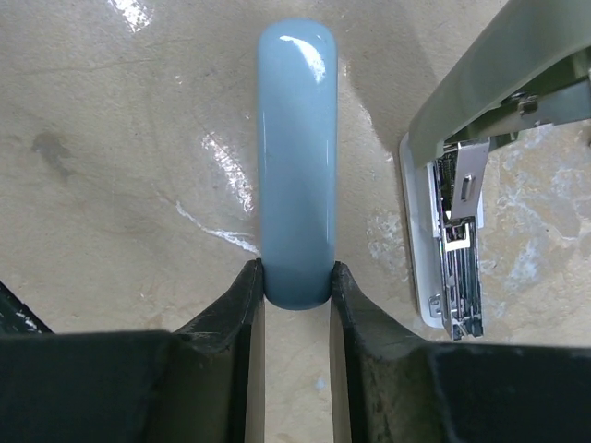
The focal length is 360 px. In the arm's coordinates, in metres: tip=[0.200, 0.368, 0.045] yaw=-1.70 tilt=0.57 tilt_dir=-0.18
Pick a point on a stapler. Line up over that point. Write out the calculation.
Stapler: at (520, 80)
Where the gripper would land: (299, 270)
Gap right in the picture: about 0.039 m
Gap up in the picture: about 0.068 m
Picture right, in the arm's axes = (cos(yaw), sin(yaw)) = (cos(-1.70), sin(-1.70)) = (-0.129, -0.992)
Picture up, in the arm's axes = (-sin(yaw), cos(yaw)) = (0.992, -0.129)
Move = gap right * picture right + gap up * picture up = 0.039 * (-0.129, -0.992) + 0.068 * (0.992, -0.129) = (0.062, -0.047) m
Target = tip + move = (0.200, 0.368) + (0.062, -0.047) = (0.262, 0.321) m
Length of the move = sqrt(0.062^2 + (-0.047)^2) = 0.078 m
Lined up before the move (within 0.02 m)? 0.078 >= 0.02, so no
